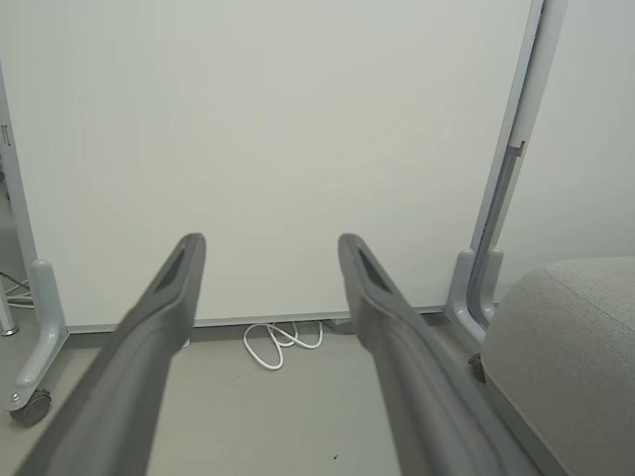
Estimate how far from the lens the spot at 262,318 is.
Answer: around 84.3 cm
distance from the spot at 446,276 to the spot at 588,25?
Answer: around 60.9 cm
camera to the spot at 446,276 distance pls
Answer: around 91.6 cm
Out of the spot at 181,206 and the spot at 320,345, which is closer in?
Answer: the spot at 181,206
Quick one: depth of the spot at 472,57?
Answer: around 69.4 cm
